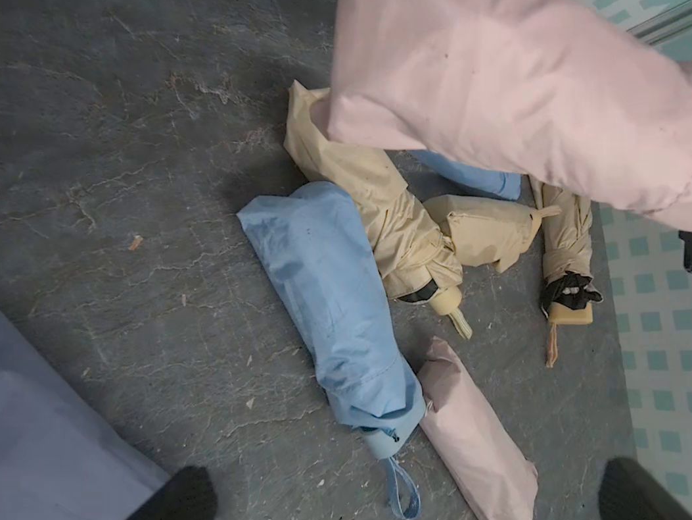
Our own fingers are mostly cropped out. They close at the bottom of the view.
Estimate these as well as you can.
Advance the TCP 550 millimeters along its approach direction: would it remain short of the bare beige umbrella @ (420, 269)?

Nope

What's the horizontal offset of the bare beige umbrella @ (420, 269) from the tool tip in this view? Tell me briefly.

About 14 millimeters right.

